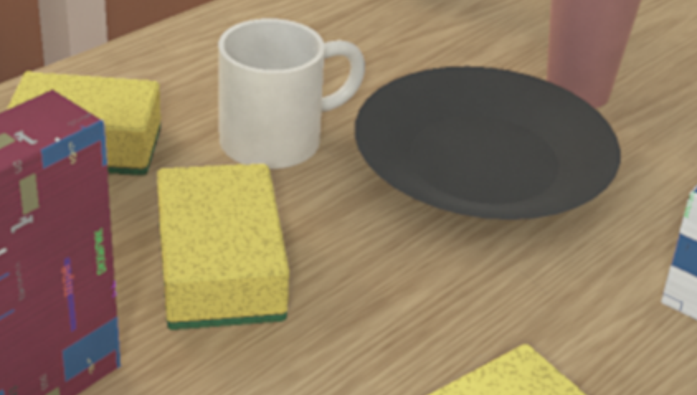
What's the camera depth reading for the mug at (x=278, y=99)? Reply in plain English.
The range from the camera to the mug at (x=278, y=99) is 81.0 cm.
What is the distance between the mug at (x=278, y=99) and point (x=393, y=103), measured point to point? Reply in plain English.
Measured point to point, the mug at (x=278, y=99) and point (x=393, y=103) are 10.9 cm apart.
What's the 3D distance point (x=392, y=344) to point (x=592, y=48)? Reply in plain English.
The actual distance between point (x=392, y=344) and point (x=592, y=48) is close to 29.5 cm.
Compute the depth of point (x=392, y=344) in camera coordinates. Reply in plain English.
The camera sees point (x=392, y=344) at a depth of 71.6 cm.
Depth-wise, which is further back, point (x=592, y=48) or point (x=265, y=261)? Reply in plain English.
Measured from the camera, the farther of point (x=592, y=48) and point (x=265, y=261) is point (x=592, y=48).
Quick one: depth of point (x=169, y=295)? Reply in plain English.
The distance from the camera to point (x=169, y=295) is 69.8 cm.
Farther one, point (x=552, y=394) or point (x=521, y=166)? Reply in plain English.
Between point (x=552, y=394) and point (x=521, y=166), the object deeper in the scene is point (x=521, y=166).
